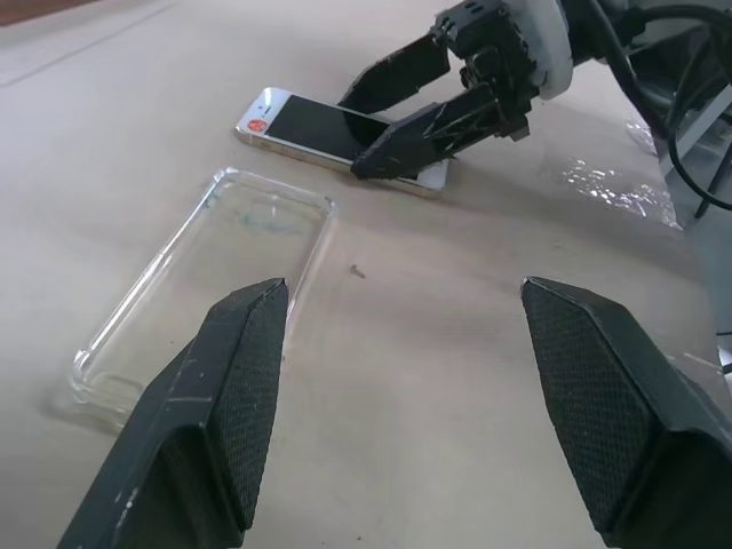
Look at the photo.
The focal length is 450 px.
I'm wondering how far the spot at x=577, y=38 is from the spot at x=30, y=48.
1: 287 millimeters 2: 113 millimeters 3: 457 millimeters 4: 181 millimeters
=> 1: 287 millimeters
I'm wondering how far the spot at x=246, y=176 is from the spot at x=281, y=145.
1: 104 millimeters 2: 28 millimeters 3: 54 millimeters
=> 2: 28 millimeters
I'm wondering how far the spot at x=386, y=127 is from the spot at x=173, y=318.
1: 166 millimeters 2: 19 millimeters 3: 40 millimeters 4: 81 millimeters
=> 1: 166 millimeters
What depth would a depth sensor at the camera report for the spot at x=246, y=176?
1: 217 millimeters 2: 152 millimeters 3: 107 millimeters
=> 1: 217 millimeters
